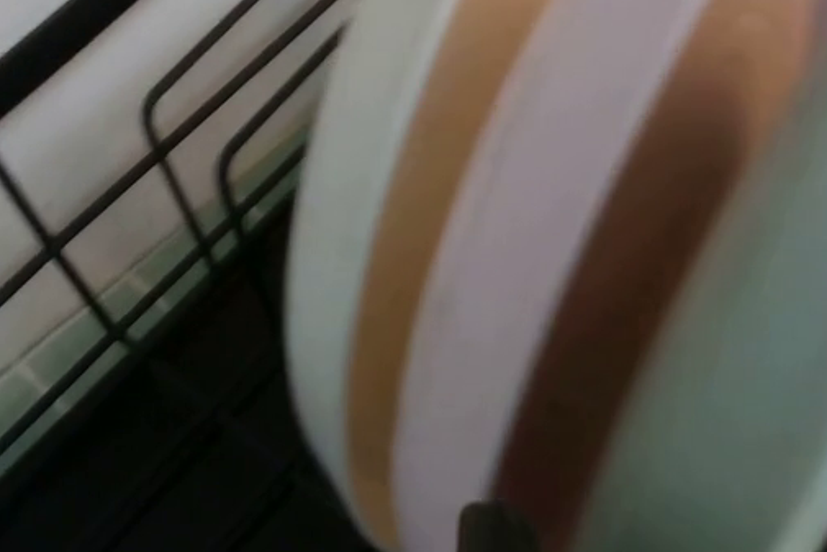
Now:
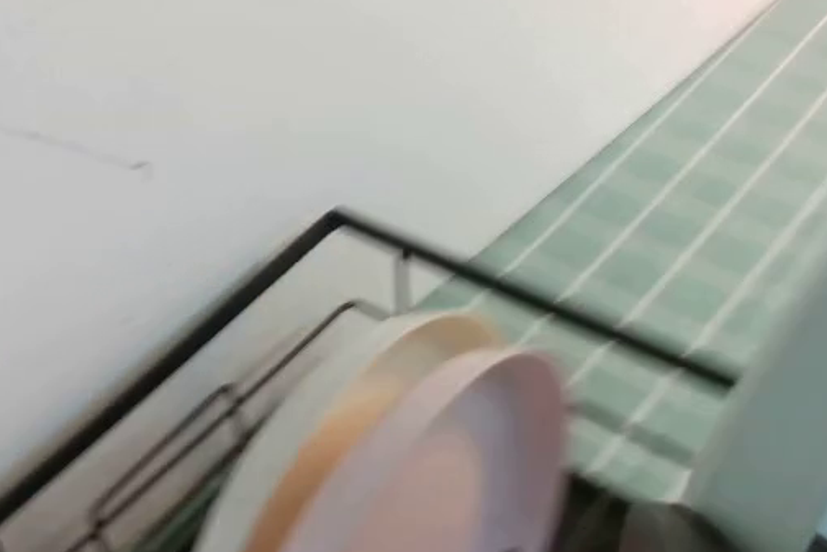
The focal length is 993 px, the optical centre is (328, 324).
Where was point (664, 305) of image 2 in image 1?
out of view
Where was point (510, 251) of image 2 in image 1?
out of view
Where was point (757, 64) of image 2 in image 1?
out of view
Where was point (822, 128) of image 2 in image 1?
out of view
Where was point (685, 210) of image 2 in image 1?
out of view
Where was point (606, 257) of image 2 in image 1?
out of view
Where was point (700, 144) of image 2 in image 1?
out of view
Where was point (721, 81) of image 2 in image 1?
out of view
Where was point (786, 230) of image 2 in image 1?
out of view
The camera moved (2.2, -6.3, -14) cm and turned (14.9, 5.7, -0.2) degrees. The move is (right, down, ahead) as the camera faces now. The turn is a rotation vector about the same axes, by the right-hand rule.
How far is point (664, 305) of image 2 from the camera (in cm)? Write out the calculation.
Same point in image 1: out of view, so can't triangulate
Depth: about 62.6 cm
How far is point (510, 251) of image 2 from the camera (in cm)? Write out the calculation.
Same point in image 1: out of view, so can't triangulate
Depth: about 67.8 cm
